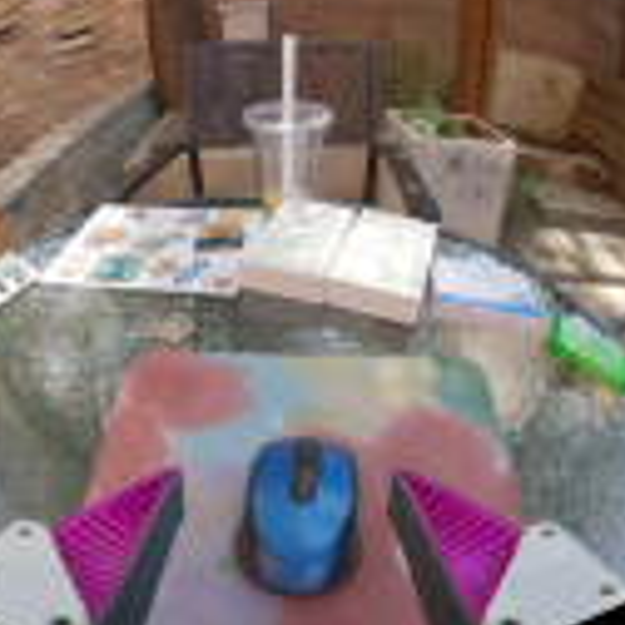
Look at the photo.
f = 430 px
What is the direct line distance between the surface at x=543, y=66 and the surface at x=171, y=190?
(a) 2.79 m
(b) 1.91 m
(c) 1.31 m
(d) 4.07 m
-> a
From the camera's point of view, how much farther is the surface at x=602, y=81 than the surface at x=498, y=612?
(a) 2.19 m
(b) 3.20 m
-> a
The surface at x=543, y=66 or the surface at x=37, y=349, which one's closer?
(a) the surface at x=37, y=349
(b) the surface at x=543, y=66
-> a
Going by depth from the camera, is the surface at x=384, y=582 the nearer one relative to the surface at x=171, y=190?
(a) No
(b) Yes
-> b
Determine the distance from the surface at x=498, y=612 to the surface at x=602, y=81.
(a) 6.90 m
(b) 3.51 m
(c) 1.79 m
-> b
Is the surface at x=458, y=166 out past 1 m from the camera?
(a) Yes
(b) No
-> a
